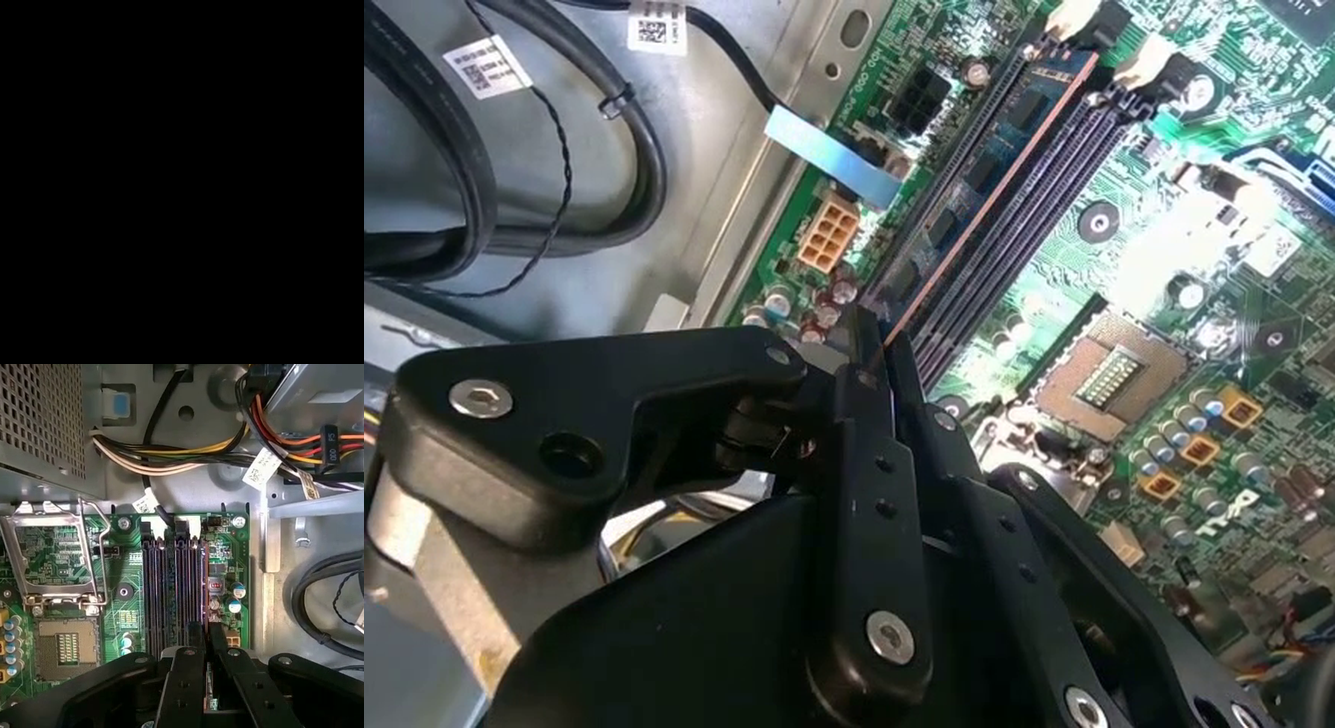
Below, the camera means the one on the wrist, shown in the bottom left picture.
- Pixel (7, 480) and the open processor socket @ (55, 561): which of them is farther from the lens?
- The open processor socket @ (55, 561) is the more distant one.
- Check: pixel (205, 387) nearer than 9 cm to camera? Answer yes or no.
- No.
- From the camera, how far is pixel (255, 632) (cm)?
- Looks like 20.4 cm.
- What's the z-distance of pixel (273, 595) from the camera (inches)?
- 8.1 in, roughly.
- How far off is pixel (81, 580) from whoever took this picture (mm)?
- Its depth is about 188 mm.
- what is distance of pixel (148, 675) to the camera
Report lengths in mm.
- That's 105 mm.
